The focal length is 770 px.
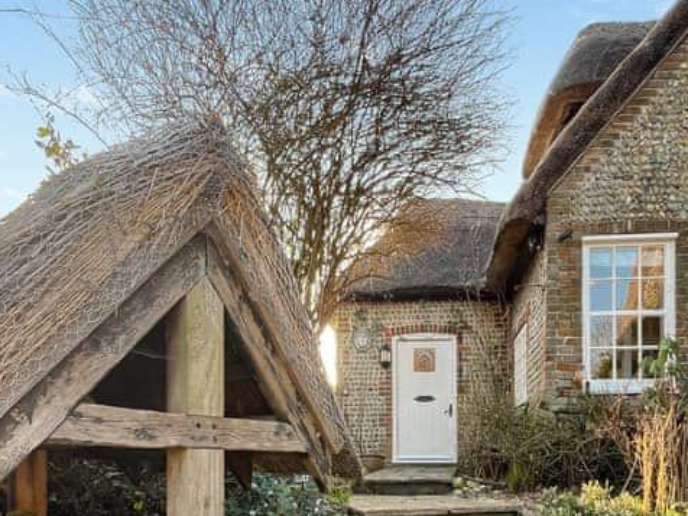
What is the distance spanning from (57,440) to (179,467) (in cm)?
47

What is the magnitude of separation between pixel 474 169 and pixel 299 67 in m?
2.27

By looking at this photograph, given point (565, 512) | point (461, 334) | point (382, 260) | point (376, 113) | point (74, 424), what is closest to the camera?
point (74, 424)

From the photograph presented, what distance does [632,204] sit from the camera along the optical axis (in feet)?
27.6

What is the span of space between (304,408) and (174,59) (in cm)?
511

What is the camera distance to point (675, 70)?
27.6ft

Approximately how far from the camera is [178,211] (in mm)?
2454

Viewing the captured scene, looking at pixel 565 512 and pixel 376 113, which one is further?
pixel 376 113

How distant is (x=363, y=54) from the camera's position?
764cm

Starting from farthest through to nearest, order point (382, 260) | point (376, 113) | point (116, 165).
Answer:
point (382, 260) → point (376, 113) → point (116, 165)

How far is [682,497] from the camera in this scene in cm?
596

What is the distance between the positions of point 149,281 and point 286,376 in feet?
2.24

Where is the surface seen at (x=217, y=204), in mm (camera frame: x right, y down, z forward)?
(-413, -175, 2551)

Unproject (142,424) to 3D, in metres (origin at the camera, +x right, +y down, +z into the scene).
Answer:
(-0.62, 0.51, 2.40)

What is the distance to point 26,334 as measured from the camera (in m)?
2.15

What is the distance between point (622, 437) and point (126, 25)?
612cm

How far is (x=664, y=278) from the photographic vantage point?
8353 millimetres

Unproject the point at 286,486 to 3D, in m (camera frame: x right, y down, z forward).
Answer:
(-0.31, 1.26, 4.27)

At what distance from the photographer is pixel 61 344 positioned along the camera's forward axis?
2171 millimetres

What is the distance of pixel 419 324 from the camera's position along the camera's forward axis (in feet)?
42.9

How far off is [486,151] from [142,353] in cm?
605

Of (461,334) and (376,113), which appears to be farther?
(461,334)

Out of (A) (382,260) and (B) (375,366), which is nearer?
(A) (382,260)
